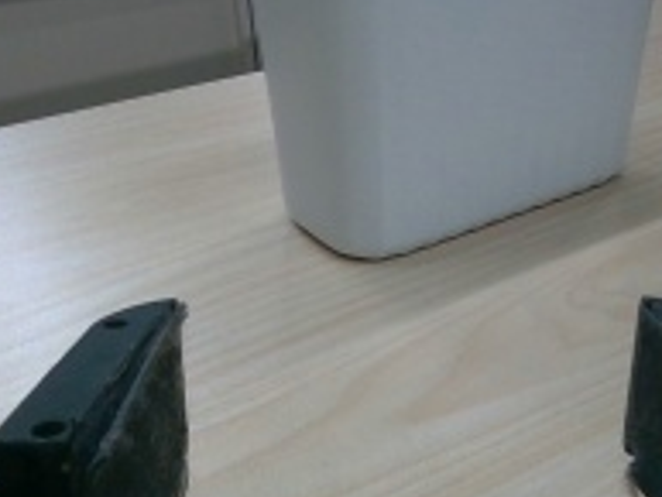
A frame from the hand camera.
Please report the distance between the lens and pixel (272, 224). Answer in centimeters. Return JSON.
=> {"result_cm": 31}
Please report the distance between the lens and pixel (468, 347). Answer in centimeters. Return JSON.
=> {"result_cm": 22}
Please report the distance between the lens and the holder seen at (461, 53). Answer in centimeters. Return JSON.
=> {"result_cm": 24}
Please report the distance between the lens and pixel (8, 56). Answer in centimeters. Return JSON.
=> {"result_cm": 140}
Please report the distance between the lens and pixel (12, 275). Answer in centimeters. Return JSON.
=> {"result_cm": 28}
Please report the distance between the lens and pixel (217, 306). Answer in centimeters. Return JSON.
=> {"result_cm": 25}
